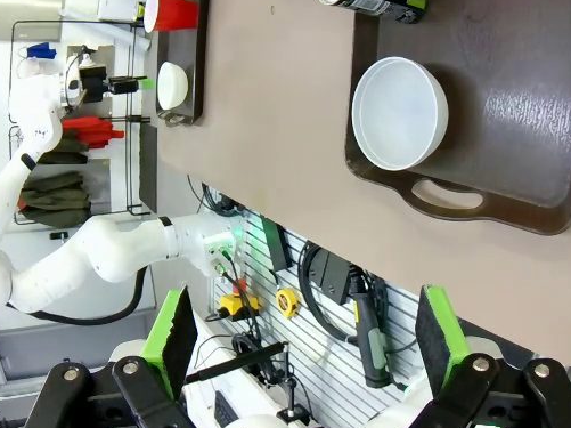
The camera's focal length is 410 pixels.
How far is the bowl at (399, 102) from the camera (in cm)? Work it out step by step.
Real span ~ 11.6 cm
Edges: (400, 57), (400, 169)
Span in the image = 169 - 57 = 112 px
Depth = focal length * real span / span in the image = 410 * 11.6 / 112 = 42.5 cm
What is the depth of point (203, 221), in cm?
108.4
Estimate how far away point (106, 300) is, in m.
4.104
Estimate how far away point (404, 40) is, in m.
0.446
